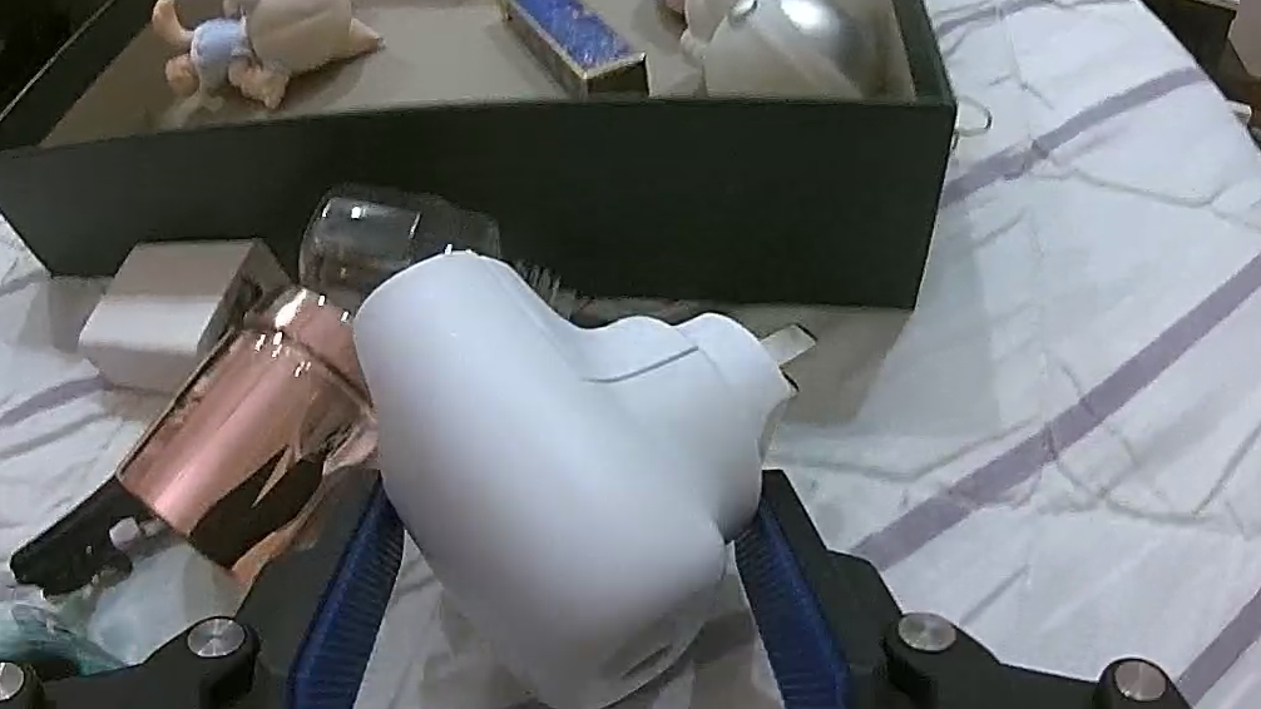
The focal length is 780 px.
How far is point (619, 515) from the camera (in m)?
0.082
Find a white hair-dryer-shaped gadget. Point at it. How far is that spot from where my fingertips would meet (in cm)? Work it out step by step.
Where the fingertips would meet: pixel (569, 509), depth ≈ 12.9 cm
White hair-dryer-shaped gadget: pixel (574, 480), depth ≈ 8.5 cm
Ahead = object depth - fingertip depth = 8.5 - 12.9 = -4.4 cm
Right of the fingertips ≈ 0.0 cm
Down from the fingertips ≈ -1.6 cm
Distance = √(ahead² + right² + down²) = √((-4.4)² + 0.0² + (-1.6)²) = 4.7 cm
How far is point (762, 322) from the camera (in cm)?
16.6
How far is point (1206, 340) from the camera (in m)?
0.134
